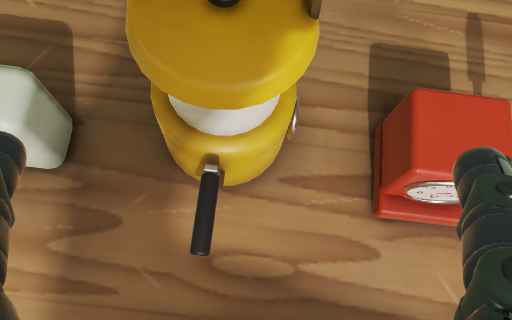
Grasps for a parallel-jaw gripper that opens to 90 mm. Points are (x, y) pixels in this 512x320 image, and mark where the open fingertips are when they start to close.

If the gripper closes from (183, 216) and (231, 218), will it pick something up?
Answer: Yes

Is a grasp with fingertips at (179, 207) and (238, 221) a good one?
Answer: Yes

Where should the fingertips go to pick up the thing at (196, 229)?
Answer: [[181, 213], [233, 220]]

